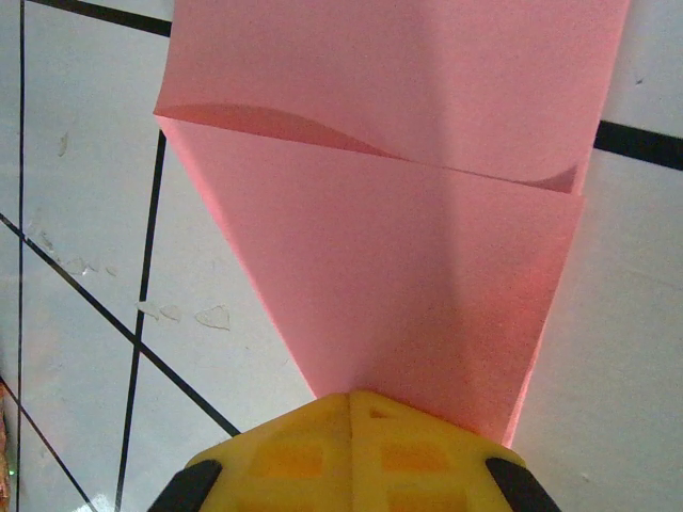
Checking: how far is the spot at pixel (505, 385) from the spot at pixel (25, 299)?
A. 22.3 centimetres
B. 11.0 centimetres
A.
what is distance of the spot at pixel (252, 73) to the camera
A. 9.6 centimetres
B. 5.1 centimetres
A.
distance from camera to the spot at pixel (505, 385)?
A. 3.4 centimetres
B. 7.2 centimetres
B.
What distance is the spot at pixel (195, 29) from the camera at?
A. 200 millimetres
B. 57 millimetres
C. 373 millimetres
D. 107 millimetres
D.
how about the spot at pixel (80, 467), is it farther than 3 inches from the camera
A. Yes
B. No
A.
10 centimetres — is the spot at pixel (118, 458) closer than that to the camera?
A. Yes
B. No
B.
